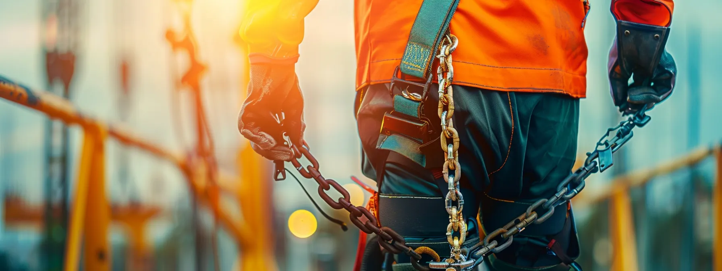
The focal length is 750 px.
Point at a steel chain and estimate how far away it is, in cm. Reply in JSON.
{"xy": [451, 151], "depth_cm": 141.0}
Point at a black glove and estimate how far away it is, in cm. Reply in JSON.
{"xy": [270, 107], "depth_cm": 162.4}
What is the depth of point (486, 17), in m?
1.49
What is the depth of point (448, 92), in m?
1.43
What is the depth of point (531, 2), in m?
1.52
